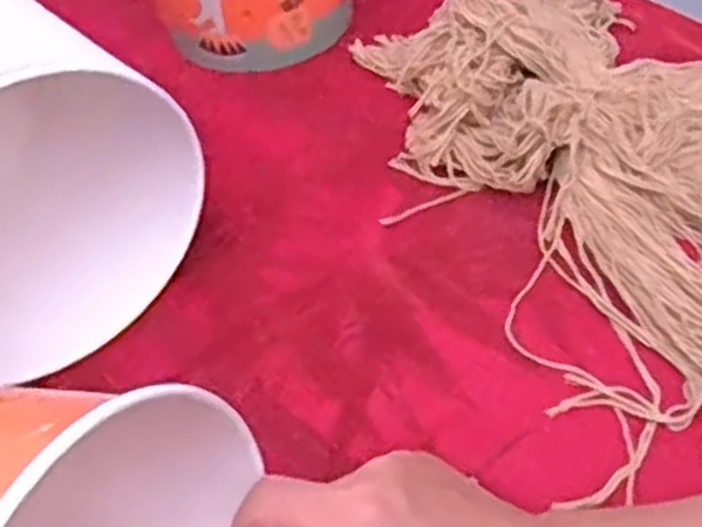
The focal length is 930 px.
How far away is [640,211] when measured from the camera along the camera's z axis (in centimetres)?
49.6

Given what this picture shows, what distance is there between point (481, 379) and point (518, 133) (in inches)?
5.83

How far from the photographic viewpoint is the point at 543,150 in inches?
20.12

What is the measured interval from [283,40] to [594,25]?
0.675ft

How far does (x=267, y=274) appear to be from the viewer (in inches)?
20.46

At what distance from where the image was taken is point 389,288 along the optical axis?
49.9 cm

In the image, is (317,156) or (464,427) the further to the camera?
(317,156)

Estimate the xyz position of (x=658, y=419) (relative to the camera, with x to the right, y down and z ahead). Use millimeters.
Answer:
(143, 73, 422)

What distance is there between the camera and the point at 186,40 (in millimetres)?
647

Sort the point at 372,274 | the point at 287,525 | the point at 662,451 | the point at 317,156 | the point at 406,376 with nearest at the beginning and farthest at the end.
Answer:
the point at 287,525 < the point at 662,451 < the point at 406,376 < the point at 372,274 < the point at 317,156

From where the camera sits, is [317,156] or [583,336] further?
[317,156]

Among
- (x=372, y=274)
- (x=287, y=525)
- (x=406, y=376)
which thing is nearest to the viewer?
(x=287, y=525)

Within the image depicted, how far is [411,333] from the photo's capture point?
1.557 feet

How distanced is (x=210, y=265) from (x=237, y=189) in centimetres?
5.7

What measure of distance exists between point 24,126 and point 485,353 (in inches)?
12.25

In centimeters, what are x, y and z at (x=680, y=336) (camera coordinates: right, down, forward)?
(16.1, 3.6, 44.0)

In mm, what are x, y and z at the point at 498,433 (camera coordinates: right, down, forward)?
(69, 79, 433)

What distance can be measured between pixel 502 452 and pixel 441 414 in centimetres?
3.4

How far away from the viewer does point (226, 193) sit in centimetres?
56.0

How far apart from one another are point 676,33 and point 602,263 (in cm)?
22.3

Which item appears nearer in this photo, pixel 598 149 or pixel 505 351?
pixel 505 351

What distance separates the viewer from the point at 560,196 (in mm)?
512

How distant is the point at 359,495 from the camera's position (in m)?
0.340
